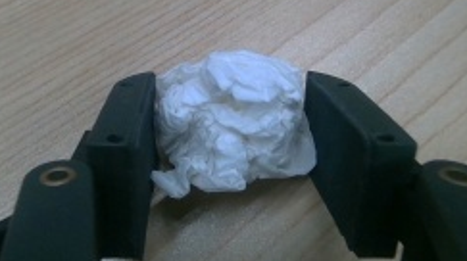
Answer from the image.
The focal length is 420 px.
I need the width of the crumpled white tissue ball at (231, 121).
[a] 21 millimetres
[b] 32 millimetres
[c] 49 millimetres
[b]
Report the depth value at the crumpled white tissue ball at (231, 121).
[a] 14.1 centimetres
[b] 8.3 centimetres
[b]
